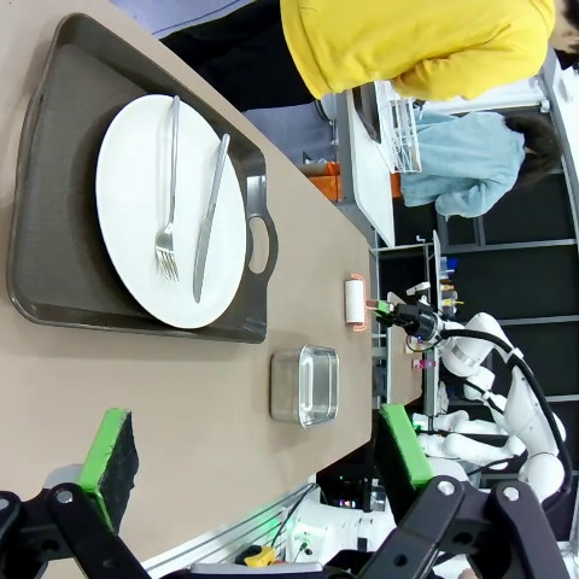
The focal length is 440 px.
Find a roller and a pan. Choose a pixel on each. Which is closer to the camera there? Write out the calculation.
Roller: pixel (356, 303), depth ≈ 105.4 cm
Pan: pixel (302, 384), depth ≈ 63.2 cm
Compare the depths: 63.2 < 105.4
Answer: pan
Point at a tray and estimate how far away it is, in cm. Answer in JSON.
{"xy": [47, 181], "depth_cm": 33.1}
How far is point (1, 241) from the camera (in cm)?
29.5
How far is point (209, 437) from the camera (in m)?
0.51
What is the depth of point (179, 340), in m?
0.48
